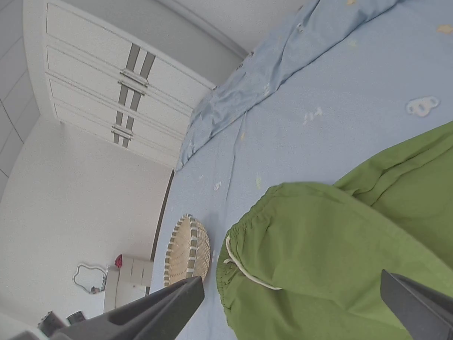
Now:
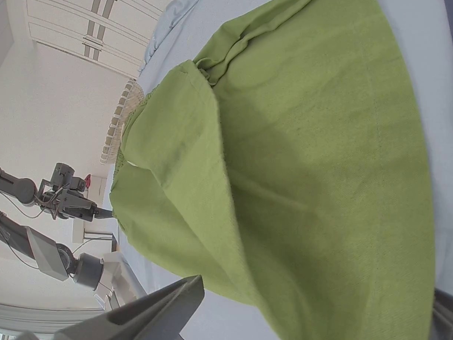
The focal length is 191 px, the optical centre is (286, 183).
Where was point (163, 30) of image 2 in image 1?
[201, 138]
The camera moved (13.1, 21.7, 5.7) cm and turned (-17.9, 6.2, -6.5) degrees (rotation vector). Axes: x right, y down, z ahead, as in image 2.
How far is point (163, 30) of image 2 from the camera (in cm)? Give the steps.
Match in image 1: (201, 138)
Lens distortion: too large to triangulate
Depth by eye ≈ 69.1 cm
